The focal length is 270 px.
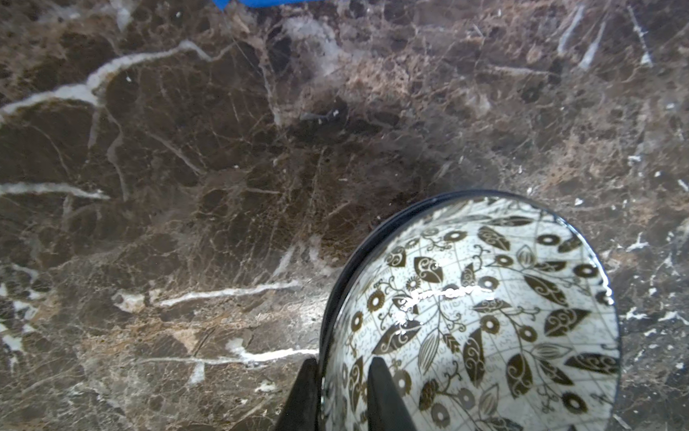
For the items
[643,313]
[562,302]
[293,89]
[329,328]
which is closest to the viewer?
[329,328]

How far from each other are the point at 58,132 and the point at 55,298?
0.276 feet

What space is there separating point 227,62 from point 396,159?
97mm

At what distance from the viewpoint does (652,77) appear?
0.501ft

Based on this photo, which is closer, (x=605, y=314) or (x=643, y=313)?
(x=605, y=314)

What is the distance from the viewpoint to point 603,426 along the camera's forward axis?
100 millimetres

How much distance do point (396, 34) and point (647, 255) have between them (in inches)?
8.16

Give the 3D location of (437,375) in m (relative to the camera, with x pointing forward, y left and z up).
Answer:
(0.134, -0.047, -0.076)

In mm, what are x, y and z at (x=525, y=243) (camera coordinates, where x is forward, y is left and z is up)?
(108, -74, -11)

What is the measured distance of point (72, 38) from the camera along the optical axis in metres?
0.124

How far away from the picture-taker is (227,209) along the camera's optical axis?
0.144 metres

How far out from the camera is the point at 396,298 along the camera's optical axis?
13.0cm

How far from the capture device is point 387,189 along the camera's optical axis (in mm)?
150

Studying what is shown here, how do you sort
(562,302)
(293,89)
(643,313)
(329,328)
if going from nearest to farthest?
(329,328)
(562,302)
(293,89)
(643,313)

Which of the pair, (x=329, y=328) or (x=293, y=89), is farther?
(x=293, y=89)

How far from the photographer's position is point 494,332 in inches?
5.25

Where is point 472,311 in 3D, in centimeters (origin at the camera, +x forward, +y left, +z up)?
(13.6, -6.6, -4.6)

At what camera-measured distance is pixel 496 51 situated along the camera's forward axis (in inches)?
5.62

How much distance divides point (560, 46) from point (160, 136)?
214 mm

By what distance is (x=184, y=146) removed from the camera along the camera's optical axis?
0.449ft

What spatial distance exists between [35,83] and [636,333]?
380mm
